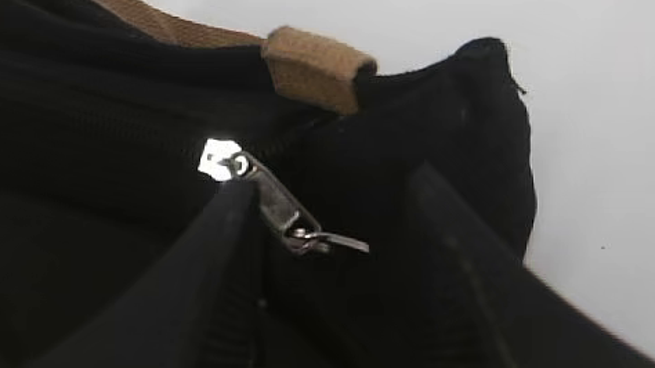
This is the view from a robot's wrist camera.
For alignment with the tan strap stub seen at 312,68, how much vertical motion in the tool frame does the gripper need?
Answer: 1.8 centimetres up
If I wanted my jaws lined up with the tan strap stub seen at 312,68, how far would I slide sideways?
Answer: 0.3 centimetres left
